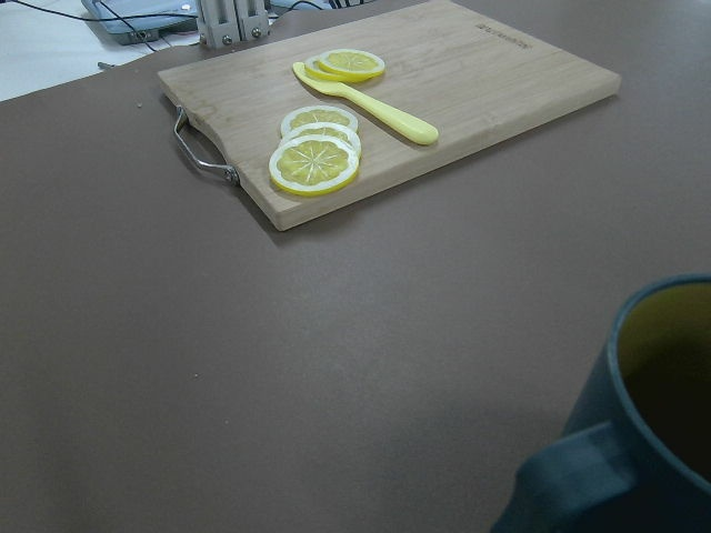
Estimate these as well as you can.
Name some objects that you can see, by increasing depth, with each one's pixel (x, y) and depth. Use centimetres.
dark blue mug: [632, 454], 13.3 cm
lemon slice: [313, 164], 33.8 cm
lemon slice: [344, 133], 36.2 cm
lemon slice: [298, 117], 38.8 cm
wooden cutting board: [483, 81], 43.2 cm
lemon slice: [312, 67], 43.4 cm
lemon slice: [354, 64], 43.6 cm

